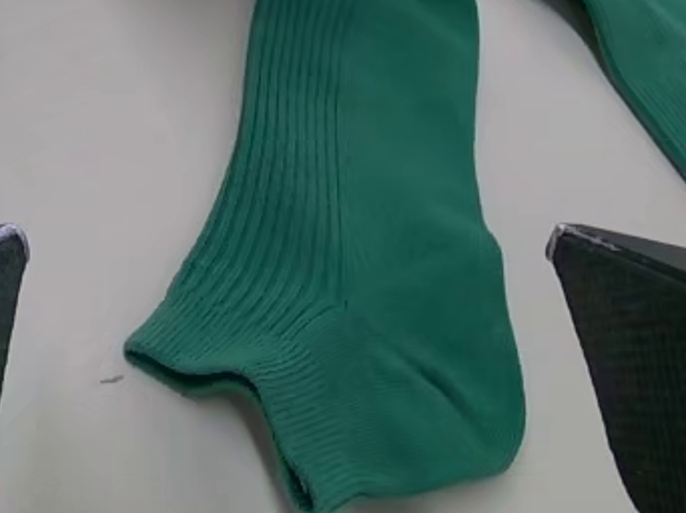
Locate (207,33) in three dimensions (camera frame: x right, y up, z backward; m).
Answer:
(-0.045, 0.075, -0.255)

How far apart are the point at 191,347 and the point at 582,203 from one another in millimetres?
152

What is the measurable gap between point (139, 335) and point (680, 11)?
0.28m

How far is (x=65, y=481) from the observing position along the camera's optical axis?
17.1cm

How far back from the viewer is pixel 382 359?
0.697 feet

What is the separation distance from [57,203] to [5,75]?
47 millimetres

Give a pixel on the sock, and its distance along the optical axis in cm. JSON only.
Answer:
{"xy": [358, 175], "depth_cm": 24.2}

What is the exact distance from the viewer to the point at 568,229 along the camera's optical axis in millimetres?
105

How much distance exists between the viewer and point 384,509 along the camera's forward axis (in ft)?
0.65

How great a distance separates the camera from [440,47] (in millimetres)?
283

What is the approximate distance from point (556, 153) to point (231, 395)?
0.509 feet

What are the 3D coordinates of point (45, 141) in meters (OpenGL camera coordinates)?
(-0.084, 0.032, -0.211)

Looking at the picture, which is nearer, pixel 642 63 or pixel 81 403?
pixel 81 403

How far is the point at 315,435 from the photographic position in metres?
0.19

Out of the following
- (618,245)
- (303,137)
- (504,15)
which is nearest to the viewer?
(618,245)

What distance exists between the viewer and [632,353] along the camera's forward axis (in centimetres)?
9.1

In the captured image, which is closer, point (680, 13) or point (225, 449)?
point (225, 449)

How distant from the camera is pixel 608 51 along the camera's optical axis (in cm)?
32.0
